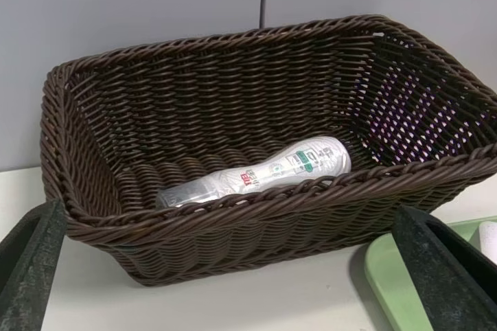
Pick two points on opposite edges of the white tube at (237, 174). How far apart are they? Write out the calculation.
Physical size ≈ 14.7 cm
Edge pixels: (160, 191), (347, 152)
Size in the image = √((347 − 160)² + (191 − 152)²) = 191 px
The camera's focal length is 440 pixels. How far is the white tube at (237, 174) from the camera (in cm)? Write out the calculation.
Distance = focal length × physical size / size in the image = 440 × 14.7 / 191 = 33.9 cm
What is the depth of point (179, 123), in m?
0.40
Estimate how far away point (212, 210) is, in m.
0.24
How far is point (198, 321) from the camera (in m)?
0.30
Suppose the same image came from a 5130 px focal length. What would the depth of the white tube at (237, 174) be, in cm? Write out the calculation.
Distance = focal length × physical size / size in the image = 5130 × 14.7 / 191 = 394.8 cm
